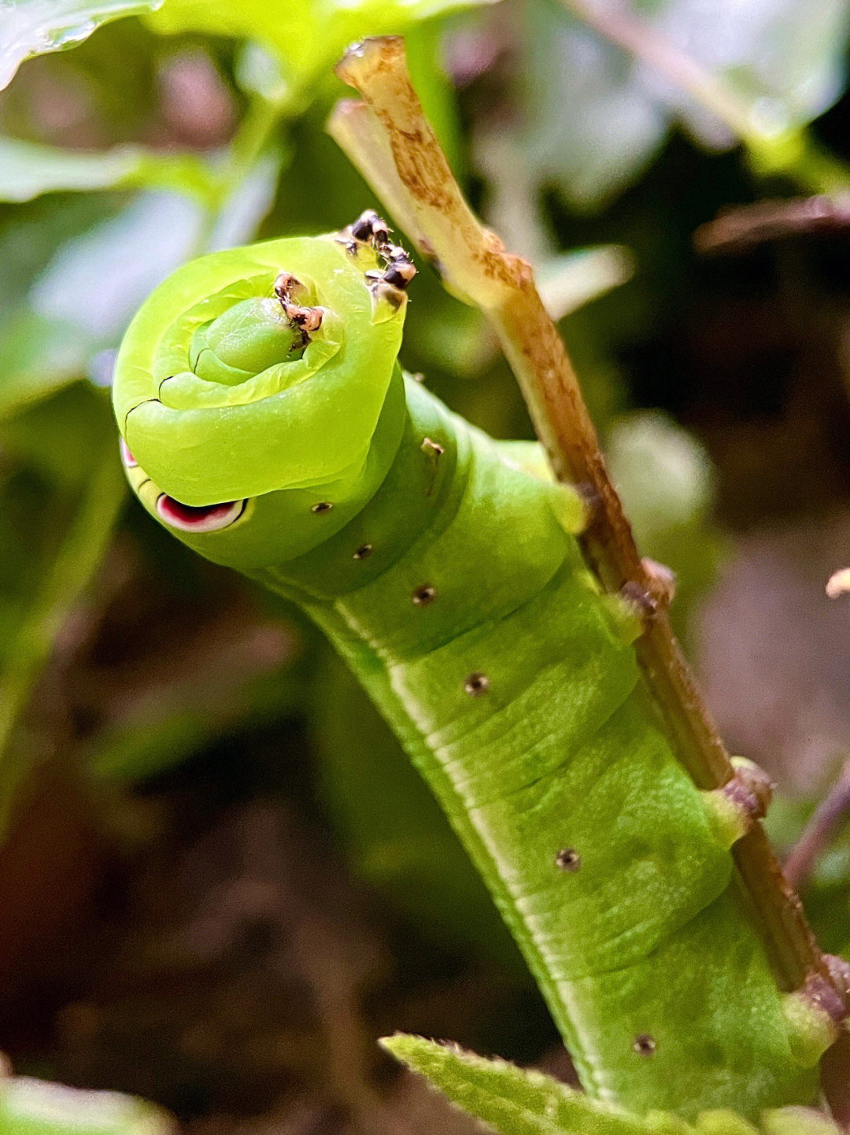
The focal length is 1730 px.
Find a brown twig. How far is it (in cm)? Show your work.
Location: (559, 425)
Edges: (362, 43), (825, 976)
Span in the image = √((825 - 362)² + (976 - 43)²) = 1042 px
Actual span ≈ 5.3 cm
Distance = focal length × actual span / span in the image = 1730 × 5.3 / 1042 = 8.8 cm
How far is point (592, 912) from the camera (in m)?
0.101
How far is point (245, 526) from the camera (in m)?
0.089
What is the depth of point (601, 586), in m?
0.097
